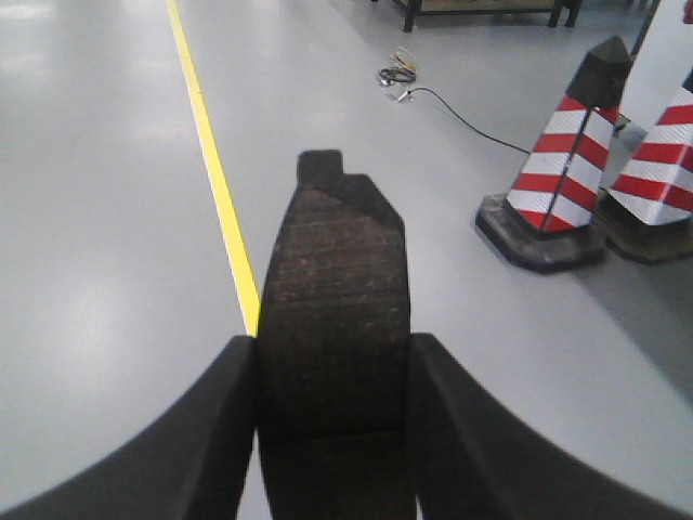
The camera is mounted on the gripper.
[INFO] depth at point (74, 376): 1.28 m
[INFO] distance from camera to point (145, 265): 1.58 m
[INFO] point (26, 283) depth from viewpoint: 1.49 m
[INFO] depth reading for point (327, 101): 2.51 m
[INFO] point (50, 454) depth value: 1.13 m
